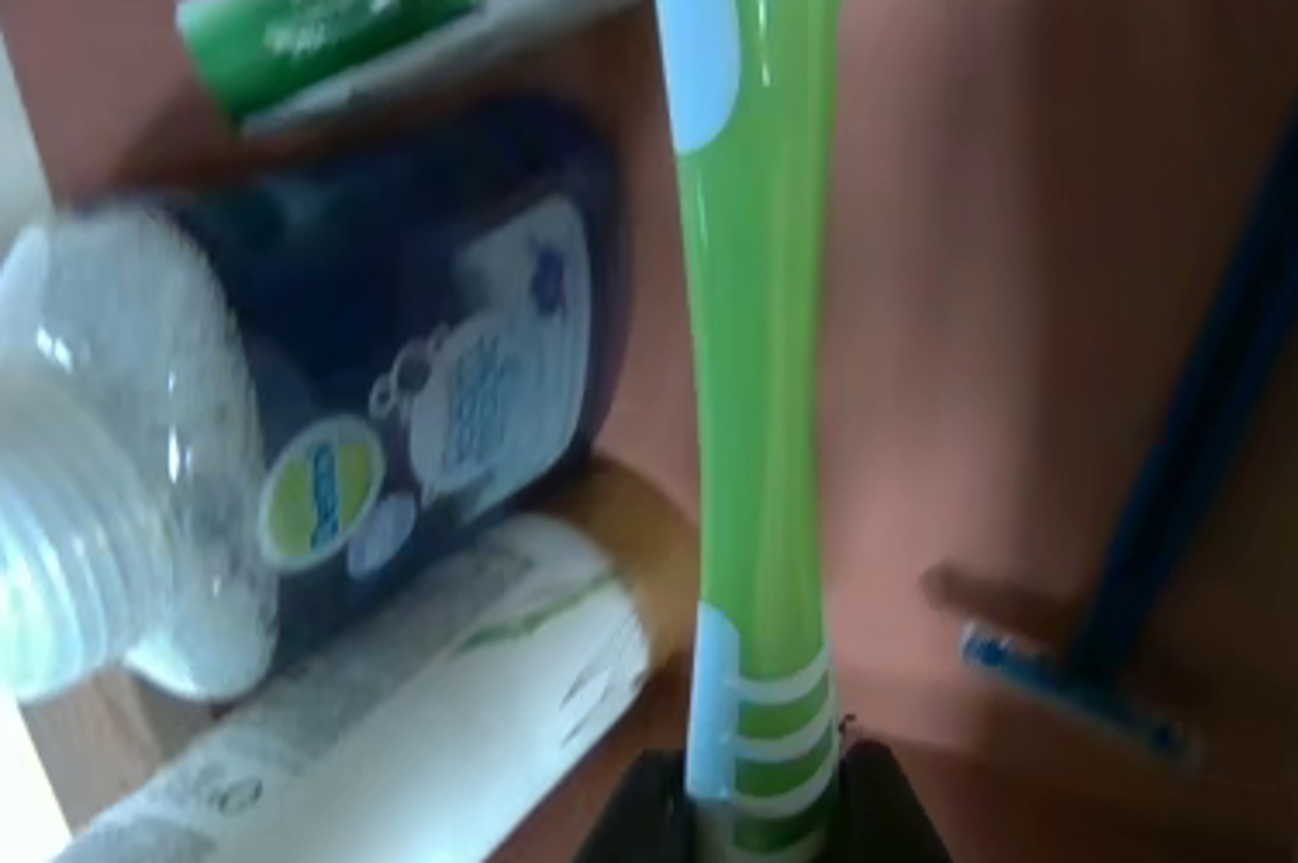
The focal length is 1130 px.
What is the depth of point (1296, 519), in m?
0.181
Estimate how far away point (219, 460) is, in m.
0.147
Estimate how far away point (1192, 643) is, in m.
0.198
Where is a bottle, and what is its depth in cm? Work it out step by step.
Location: (298, 353)
Endpoints: (34, 229), (167, 690)
Size in pixels = √((167 - 34)² + (690 - 229)²) = 480 px
Real size ≈ 6.8 cm
Depth = focal length · real size / size in pixels = 1130 · 6.8 / 480 = 16.0 cm
